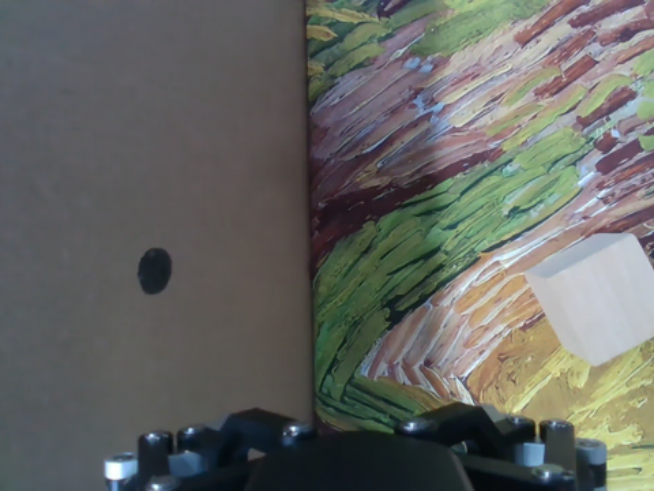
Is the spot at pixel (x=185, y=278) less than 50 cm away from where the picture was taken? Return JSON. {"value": true}
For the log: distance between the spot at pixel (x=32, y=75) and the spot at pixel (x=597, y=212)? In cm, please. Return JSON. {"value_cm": 34.7}
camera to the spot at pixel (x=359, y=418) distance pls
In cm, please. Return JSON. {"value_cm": 42.0}
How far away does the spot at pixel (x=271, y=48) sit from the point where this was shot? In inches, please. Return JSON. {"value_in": 15.3}
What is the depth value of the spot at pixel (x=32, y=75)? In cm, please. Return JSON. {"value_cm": 24.4}
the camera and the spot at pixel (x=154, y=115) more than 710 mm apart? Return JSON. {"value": false}
